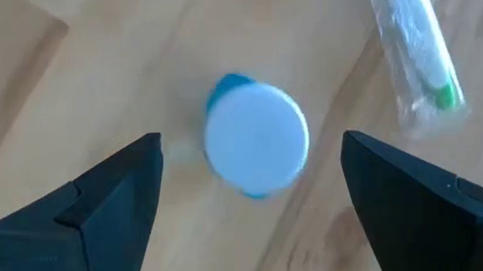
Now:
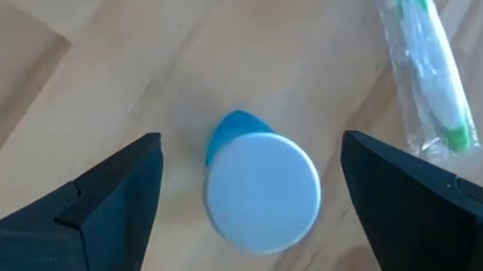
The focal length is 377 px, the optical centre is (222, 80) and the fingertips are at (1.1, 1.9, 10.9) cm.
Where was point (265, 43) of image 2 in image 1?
[257, 12]
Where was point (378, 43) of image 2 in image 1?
[365, 8]
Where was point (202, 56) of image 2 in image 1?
[197, 27]
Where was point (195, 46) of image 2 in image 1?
[189, 19]
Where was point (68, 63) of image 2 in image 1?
[67, 46]
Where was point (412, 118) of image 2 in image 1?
[401, 80]
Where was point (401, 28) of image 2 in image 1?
out of view
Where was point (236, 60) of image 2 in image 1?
[230, 29]
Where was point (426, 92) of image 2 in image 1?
[412, 54]
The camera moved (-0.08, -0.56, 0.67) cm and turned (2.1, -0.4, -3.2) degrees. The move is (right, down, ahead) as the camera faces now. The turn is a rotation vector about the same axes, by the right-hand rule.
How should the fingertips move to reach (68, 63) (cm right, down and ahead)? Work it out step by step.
Match in image 1: (67, 46)
Lens distortion: small
Corrected for the turn = (67, 46) rotated by (-2.1, 0.4, 3.2) degrees = (72, 51)
Shift in y = 51 - 63 = -12 px
Pixels from centre = 51 - 80 = -29 px
Depth = (focal length * move down - pixels from centre * move ahead) / shift = (377 * (-0.56) - (-29) * 0.67) / (-12) = (-211.12 - (-19.43)) / (-12) = -191.69 / (-12) = 16.0 cm
Right of the camera = (x - centre x) * depth / focal length = (68 - 222) * 16.0 / 377 = -6.5 cm
Down from the camera = (y - centre y) * depth / focal length = (63 - 80) * 16.0 / 377 = -0.7 cm
From the fingertips = (right, down, depth) - fingertips = (-6.5, -0.7, 16.0) - (1.1, 1.9, 10.9) = (-7.6, -2.6, 5.1) cm
Between the fingers? no
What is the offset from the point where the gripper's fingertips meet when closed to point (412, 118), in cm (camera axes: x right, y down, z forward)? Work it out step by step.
Match in image 1: (401, 80)
Lens distortion: small
Corrected for the turn = (401, 80) rotated by (-2.1, 0.4, 3.2) degrees = (404, 104)
Shift in y = 104 - 118 = -14 px
Pixels from centre = 104 - 80 = 24 px
Depth = (focal length * move down - pixels from centre * move ahead) / shift = (377 * (-0.56) - 24 * 0.67) / (-14) = (-211.12 - 16.08) / (-14) = -227.2 / (-14) = 16.2 cm
Right of the camera ~ 8.3 cm
Down from the camera ~ 1.7 cm
From the fingertips = (right, down, depth) - fingertips = (8.3, 1.7, 16.2) - (1.1, 1.9, 10.9) = (7.2, -0.2, 5.3) cm
Between the fingers? no
